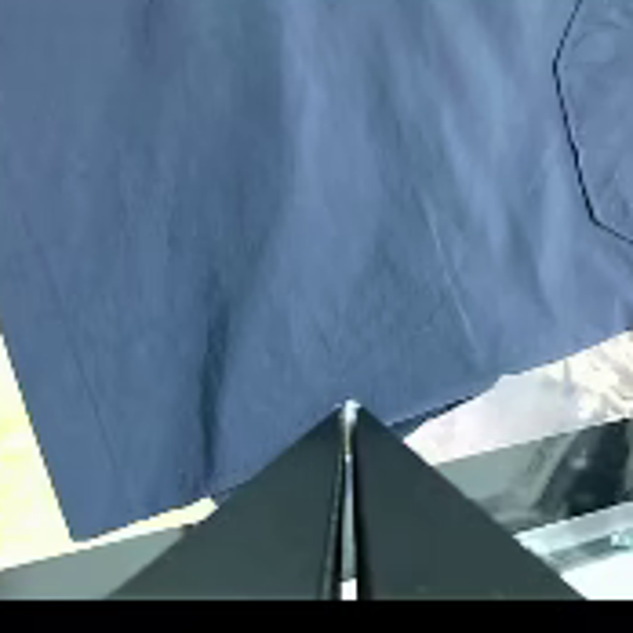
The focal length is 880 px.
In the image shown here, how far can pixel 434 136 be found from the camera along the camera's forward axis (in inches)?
14.22

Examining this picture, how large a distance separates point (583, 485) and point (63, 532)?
234mm

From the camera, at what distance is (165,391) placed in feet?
1.06

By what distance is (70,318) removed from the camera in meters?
0.31

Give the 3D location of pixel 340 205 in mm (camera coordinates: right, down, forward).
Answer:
(9, -44, 346)

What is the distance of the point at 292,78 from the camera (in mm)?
331

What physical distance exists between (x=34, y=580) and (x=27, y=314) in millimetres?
101

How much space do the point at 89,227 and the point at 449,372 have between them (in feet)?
0.51

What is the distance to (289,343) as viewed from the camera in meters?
0.34

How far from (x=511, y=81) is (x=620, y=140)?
0.215 feet

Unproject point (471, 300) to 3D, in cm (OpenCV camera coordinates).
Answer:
(6.6, -0.7, 37.3)

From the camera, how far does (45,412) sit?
0.31 metres

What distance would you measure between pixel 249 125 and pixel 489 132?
108mm

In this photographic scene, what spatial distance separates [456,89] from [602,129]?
82 mm

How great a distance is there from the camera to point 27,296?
308 mm

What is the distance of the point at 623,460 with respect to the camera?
1.362 ft

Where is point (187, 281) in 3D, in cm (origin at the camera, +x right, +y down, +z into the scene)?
(-4.8, -1.3, 32.7)

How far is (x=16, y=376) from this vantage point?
0.31 meters
